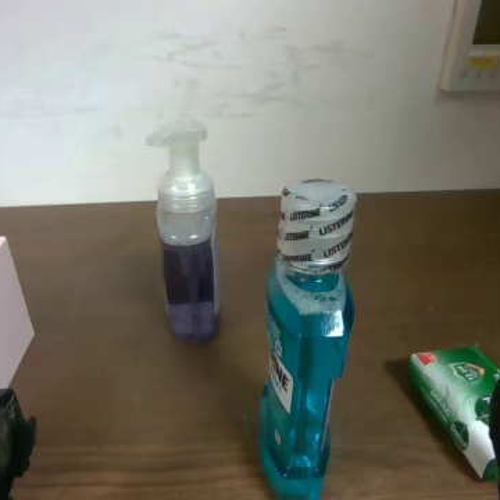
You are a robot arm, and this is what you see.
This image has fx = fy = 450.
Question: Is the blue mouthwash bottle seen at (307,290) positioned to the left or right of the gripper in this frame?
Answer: right

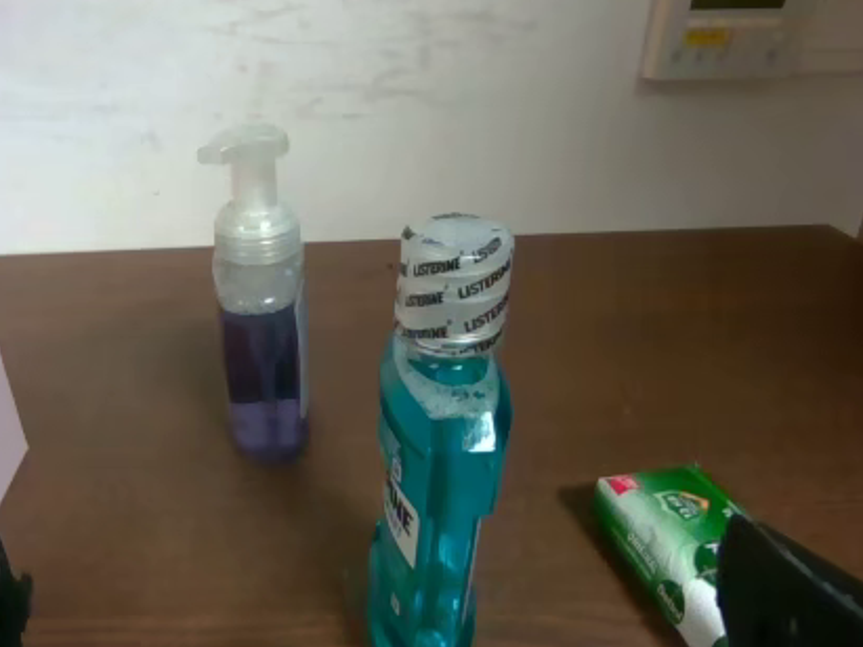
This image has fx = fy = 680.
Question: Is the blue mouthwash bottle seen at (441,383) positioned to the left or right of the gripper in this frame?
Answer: right

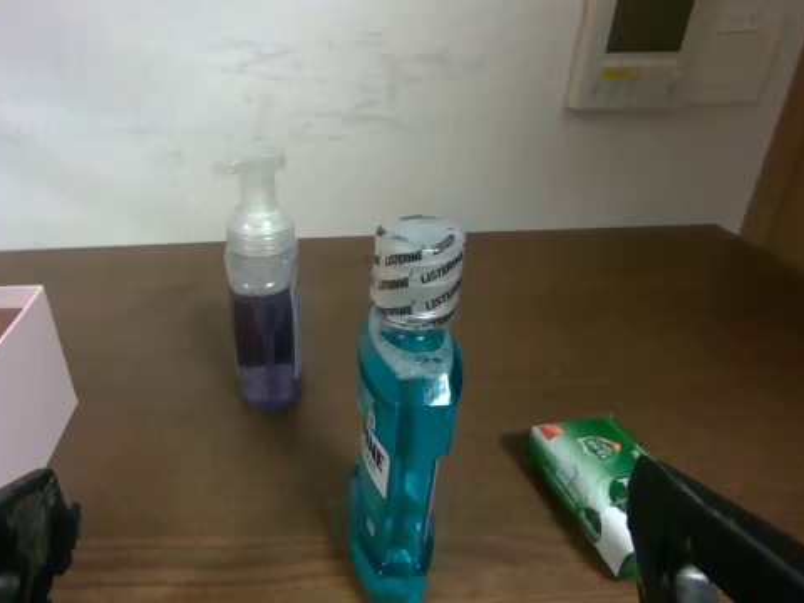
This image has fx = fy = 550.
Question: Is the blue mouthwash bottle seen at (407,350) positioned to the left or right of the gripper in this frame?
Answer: right

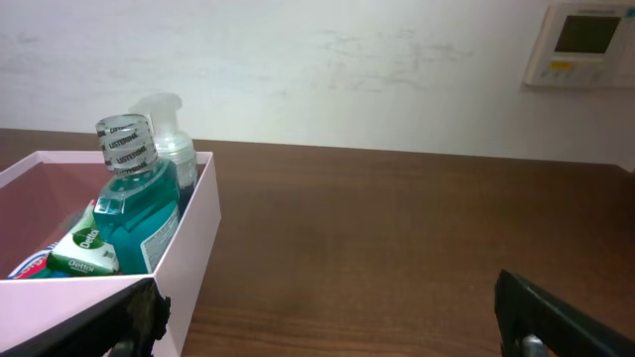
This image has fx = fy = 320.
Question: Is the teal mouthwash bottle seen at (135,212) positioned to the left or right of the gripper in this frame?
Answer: left

